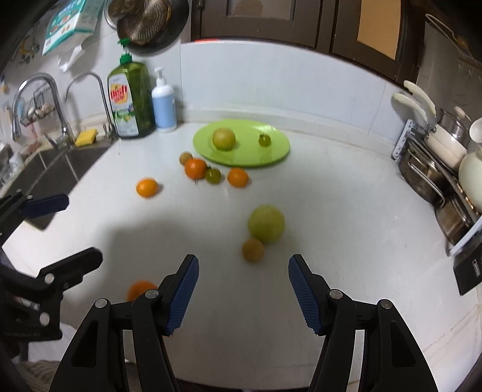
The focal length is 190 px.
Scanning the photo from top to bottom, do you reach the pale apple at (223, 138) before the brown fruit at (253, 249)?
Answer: Yes.
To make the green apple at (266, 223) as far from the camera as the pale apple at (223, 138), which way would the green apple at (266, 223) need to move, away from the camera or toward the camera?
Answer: Away from the camera.
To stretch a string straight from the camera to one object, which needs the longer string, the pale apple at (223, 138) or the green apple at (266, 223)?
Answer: The pale apple.
